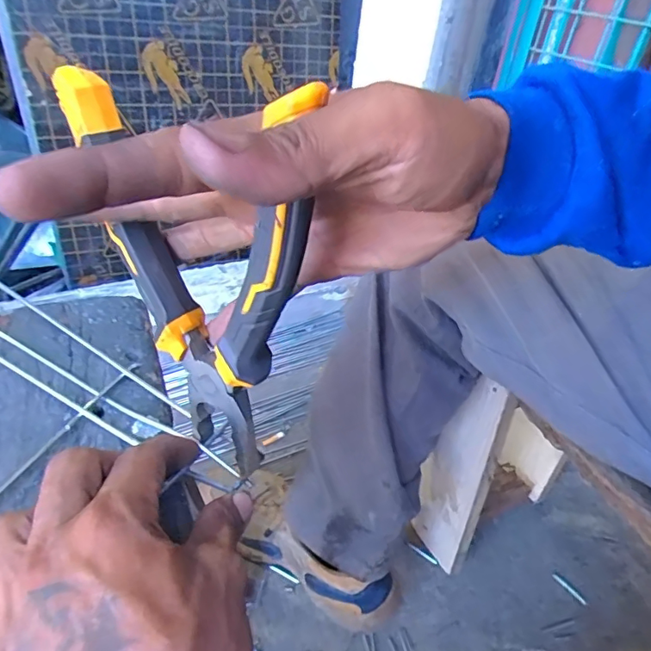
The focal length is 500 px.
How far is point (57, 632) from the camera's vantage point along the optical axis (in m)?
0.154

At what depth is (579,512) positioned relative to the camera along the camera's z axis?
2.361ft

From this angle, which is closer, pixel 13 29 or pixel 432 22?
pixel 13 29

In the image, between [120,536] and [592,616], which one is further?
[592,616]

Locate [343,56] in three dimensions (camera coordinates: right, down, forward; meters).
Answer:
(0.035, -0.538, 1.008)

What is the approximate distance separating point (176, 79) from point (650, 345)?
86.0 cm

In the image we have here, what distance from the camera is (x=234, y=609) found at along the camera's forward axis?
0.585 feet

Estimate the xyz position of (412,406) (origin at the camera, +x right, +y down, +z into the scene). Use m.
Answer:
(0.079, 0.073, 0.454)

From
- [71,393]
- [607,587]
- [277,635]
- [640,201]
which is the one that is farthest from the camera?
[607,587]

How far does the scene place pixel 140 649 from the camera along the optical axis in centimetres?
14.9

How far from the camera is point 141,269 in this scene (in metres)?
0.226

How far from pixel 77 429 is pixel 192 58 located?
80.3cm

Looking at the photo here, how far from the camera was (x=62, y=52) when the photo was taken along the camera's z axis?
0.799 meters

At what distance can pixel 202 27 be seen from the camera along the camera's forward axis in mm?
863

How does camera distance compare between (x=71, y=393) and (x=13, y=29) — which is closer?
(x=71, y=393)

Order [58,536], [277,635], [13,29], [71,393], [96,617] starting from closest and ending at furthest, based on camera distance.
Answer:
[96,617] < [58,536] < [71,393] < [277,635] < [13,29]

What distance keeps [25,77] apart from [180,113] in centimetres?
24.0

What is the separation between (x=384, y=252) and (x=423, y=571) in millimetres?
554

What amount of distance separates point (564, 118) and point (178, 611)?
0.759 feet

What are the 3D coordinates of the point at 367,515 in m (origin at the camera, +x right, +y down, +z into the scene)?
(0.040, 0.184, 0.487)

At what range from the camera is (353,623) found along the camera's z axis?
56.3 cm

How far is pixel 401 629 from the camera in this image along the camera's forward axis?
1.920 feet

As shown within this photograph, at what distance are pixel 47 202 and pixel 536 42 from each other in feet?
2.907
